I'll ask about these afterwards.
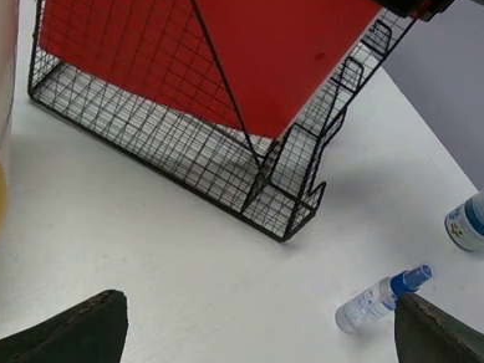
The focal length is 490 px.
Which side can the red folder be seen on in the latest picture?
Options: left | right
left
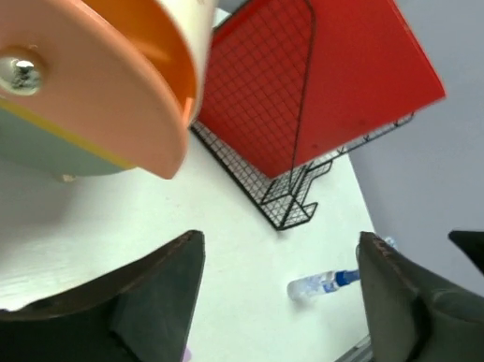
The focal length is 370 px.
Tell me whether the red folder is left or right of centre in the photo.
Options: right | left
right
